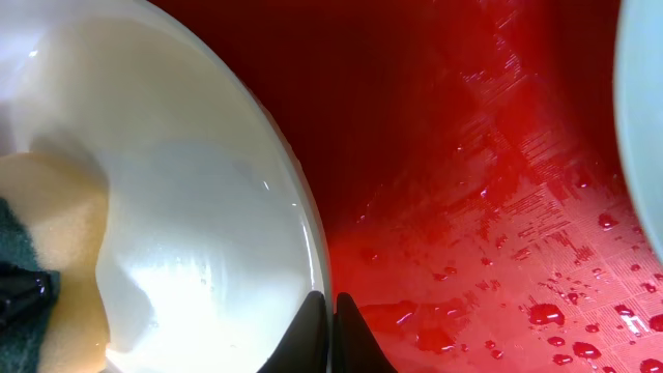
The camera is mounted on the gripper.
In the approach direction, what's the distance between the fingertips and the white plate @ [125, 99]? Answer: 5.3cm.
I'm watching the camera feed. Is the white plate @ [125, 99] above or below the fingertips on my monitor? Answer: Above.
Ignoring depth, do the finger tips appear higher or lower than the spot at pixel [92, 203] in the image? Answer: Lower.
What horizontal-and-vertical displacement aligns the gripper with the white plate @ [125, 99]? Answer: Left 7.5cm; up 4.9cm.
